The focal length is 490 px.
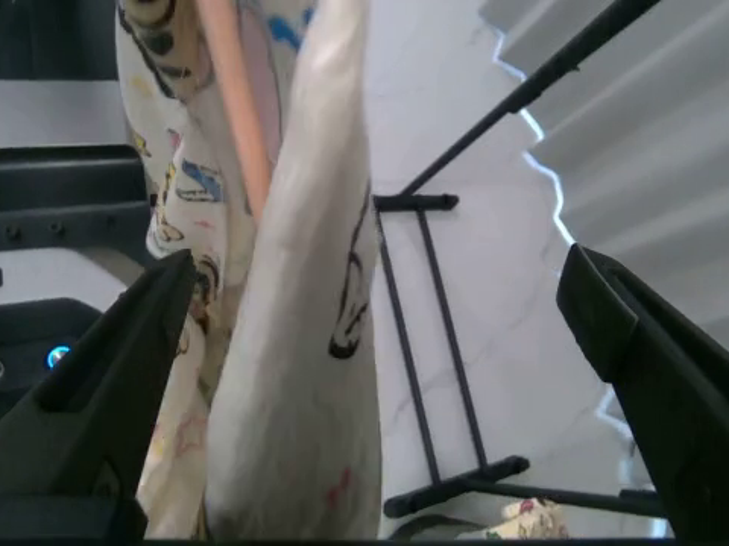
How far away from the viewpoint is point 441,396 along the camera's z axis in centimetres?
120.3

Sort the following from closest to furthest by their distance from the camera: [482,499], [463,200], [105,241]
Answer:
[105,241]
[482,499]
[463,200]

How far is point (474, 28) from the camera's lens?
64.44 inches

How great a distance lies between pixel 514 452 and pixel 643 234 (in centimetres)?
67.3

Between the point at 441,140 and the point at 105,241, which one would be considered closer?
the point at 105,241

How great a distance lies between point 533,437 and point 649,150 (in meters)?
0.805

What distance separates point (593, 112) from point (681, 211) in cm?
36.0

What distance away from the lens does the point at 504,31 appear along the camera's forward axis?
64.88 inches

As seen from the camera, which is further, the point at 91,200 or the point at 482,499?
the point at 482,499

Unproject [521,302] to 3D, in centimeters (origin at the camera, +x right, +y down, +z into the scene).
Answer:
(43.5, 8.3, 139.3)

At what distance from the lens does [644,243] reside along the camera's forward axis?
52.62 inches

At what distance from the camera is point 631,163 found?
1.351 metres

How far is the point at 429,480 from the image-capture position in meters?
1.130

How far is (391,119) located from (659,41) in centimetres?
69.0

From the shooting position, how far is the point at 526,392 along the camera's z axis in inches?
51.71

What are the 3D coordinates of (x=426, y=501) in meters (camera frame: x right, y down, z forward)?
(0.134, 0.508, 1.091)

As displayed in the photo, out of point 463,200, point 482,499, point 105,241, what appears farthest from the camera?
point 463,200

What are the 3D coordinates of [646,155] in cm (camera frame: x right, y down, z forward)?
(73.4, -30.8, 131.3)

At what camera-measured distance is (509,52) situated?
63.57 inches

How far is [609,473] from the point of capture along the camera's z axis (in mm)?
1345

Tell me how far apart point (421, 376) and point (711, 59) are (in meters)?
0.995

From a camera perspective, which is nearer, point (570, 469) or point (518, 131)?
point (570, 469)

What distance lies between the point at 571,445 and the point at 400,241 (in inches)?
27.88
